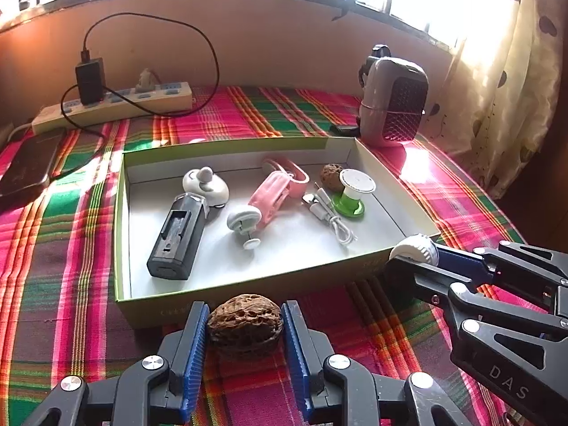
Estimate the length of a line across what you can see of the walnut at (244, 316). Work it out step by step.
Actual size ≈ 2.4 cm
Endpoints: (243, 294), (247, 353)
Apparent size = √((247 - 243)² + (353 - 294)²) = 59 px
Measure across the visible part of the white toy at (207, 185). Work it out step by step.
Actual size ≈ 4.1 cm
Endpoints: (186, 173), (228, 198)
Apparent size = √((228 - 186)² + (198 - 173)²) = 49 px
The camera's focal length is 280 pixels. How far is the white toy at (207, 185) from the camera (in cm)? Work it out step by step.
Distance = focal length × actual size / apparent size = 280 × 4.1 / 49 = 23.4 cm
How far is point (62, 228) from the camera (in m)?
0.20
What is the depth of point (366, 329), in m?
0.17
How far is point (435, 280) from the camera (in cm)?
11.5
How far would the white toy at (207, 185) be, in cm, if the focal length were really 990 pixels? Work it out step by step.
Distance = focal length × actual size / apparent size = 990 × 4.1 / 49 = 82.8 cm
